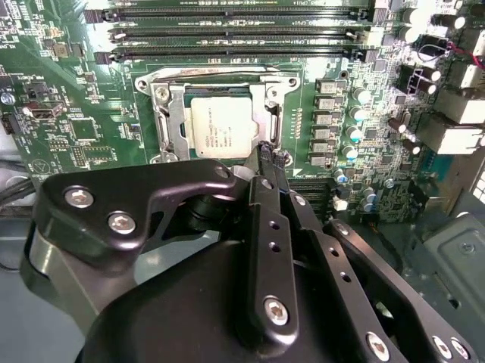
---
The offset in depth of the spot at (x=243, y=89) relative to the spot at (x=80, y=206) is 11.6cm.
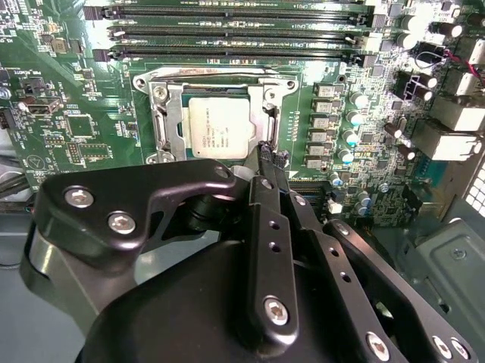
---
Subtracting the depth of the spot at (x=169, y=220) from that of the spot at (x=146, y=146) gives 11.1cm.
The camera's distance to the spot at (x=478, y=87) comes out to 17.8cm.
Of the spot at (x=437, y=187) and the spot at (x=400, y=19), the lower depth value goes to the spot at (x=400, y=19).
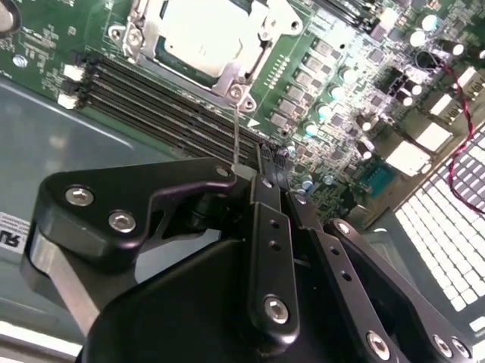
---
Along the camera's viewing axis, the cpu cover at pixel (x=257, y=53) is 18.2cm out.
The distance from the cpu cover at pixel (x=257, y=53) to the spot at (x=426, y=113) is 11.4cm.
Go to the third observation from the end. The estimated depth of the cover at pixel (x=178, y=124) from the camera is 19.5cm.
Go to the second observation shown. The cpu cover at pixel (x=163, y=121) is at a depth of 19.5cm.
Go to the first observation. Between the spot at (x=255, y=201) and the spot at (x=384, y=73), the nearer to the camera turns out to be the spot at (x=255, y=201).
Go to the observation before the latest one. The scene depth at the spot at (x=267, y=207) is 10.5cm.
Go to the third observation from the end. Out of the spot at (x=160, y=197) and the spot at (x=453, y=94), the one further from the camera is the spot at (x=453, y=94).
